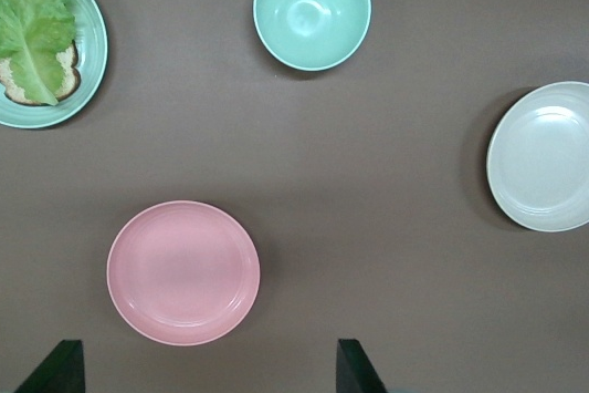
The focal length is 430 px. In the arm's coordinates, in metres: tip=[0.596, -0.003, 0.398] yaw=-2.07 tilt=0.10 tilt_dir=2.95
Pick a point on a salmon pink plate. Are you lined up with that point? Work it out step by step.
Salmon pink plate: pixel (182, 272)
Spot straight below the gripper: (221, 176)
Offset right in the picture ≈ -0.056 m
Offset up in the picture ≈ -0.129 m
Picture right, in the arm's axes = (cos(yaw), sin(yaw)) = (cos(-2.07), sin(-2.07)) = (-0.479, -0.878)
Picture up, in the arm's axes = (-sin(yaw), cos(yaw)) = (0.878, -0.479)
Move = offset right × picture right + offset up × picture up = -0.056 × (-0.479, -0.878) + (-0.129) × (0.878, -0.479) = (-0.086, 0.111) m
Goal = tip + move = (0.596, -0.003) + (-0.086, 0.111) = (0.510, 0.108) m
Length of the move = √((-0.086)² + 0.111²) = 0.140 m
Lined up (within 0.02 m)? 0.140 ≥ 0.02, so no
